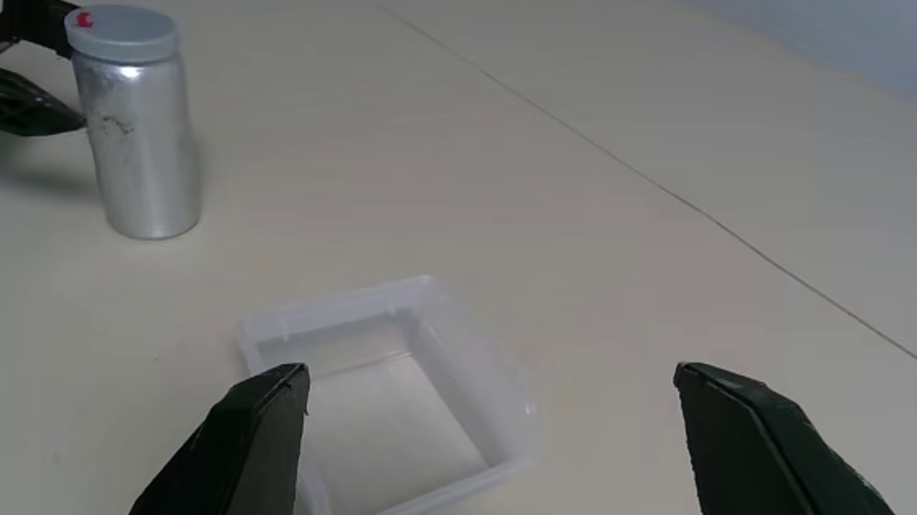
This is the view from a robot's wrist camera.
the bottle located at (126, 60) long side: 122mm.
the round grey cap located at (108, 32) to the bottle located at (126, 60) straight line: 14mm.
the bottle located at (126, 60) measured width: 53mm.
